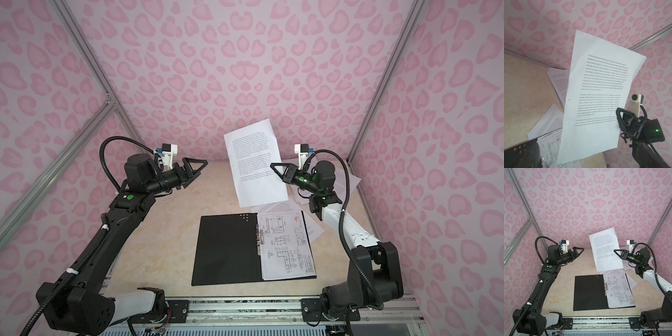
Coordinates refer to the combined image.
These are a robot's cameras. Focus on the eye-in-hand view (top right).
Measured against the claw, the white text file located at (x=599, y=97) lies right.
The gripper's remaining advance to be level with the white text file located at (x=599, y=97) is 17.1 centimetres.
